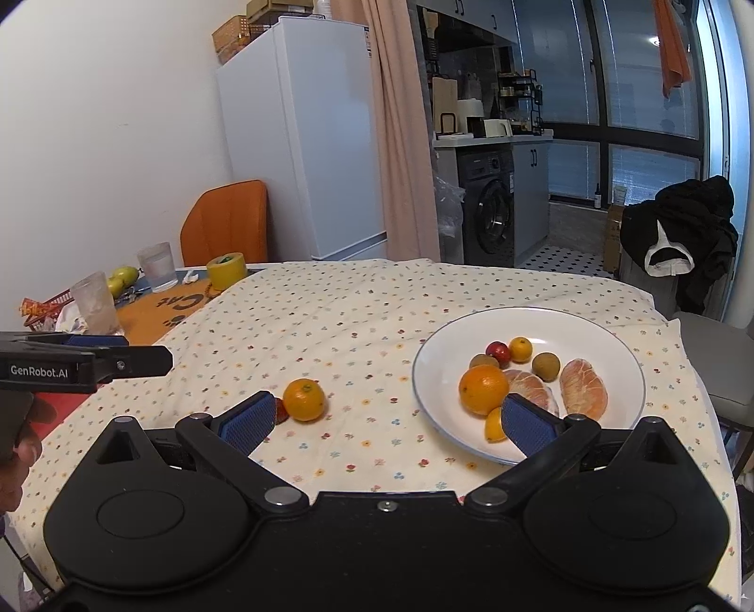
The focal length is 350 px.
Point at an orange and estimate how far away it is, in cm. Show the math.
Pixel: (304, 399)
Opposite edges: (294, 380), (315, 421)
Apparent size = √((315 - 294)² + (421 - 380)²) = 46 px
Actual size ≈ 4.1 cm
Depth = focal length × actual size / apparent size = 350 × 4.1 / 46 = 31.2 cm
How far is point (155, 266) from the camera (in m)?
0.668
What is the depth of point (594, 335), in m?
0.307
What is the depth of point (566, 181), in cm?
239.1
